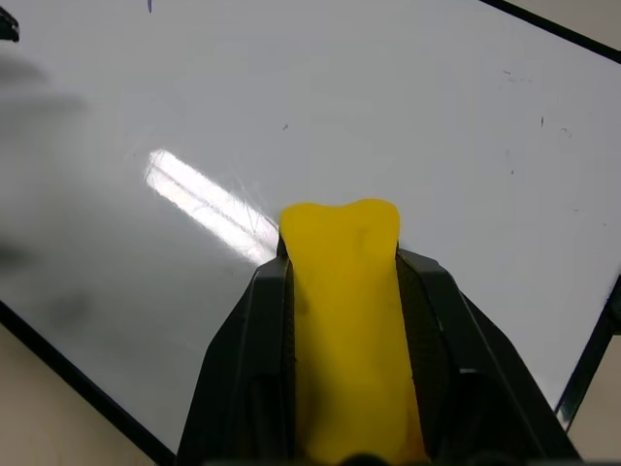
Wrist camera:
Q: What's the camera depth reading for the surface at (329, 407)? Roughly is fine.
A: About 82 mm
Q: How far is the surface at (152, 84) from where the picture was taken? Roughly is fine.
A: About 133 mm
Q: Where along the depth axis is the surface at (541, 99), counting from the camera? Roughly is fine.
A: About 134 mm
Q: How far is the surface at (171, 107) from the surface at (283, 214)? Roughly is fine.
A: About 61 mm
